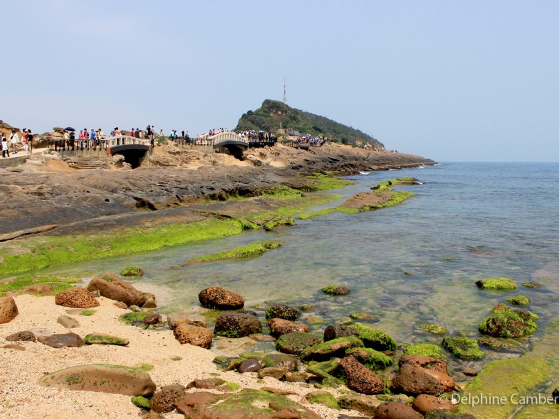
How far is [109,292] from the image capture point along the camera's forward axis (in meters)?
12.3

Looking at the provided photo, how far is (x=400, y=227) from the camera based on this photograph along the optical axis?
26.5 metres

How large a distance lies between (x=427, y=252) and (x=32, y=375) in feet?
53.7

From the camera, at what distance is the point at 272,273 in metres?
16.1

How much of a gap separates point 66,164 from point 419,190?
37.9 metres

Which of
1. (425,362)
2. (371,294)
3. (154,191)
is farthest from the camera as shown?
(154,191)

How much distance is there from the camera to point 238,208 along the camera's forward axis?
28.2m

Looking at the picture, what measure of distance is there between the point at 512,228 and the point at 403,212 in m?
7.92

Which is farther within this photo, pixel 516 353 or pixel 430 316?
pixel 430 316

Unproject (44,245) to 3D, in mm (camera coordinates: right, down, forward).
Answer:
(-9326, 1429, 17660)

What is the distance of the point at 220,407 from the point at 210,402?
0.82 feet

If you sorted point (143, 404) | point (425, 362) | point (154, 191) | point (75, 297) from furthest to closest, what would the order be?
point (154, 191) > point (75, 297) > point (425, 362) > point (143, 404)

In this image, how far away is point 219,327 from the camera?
10435mm

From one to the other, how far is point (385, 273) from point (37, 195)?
17609 mm

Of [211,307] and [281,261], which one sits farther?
[281,261]

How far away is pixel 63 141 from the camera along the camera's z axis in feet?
113

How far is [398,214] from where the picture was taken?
31.7m

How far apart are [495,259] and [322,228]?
380 inches

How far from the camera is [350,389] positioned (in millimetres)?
7952

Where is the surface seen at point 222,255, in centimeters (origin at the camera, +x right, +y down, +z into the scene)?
(-235, 191, 1846)

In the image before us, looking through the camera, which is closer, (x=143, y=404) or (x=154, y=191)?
(x=143, y=404)

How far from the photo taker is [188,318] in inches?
422

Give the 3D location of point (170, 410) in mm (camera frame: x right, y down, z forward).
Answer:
(-1635, 3003, 6643)
